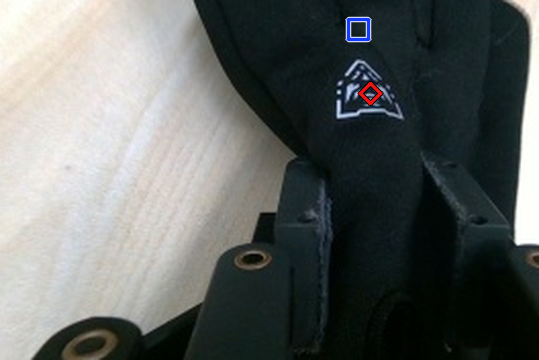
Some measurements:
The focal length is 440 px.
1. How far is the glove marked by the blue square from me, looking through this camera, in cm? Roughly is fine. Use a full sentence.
The scene depth at the glove marked by the blue square is 11 cm.
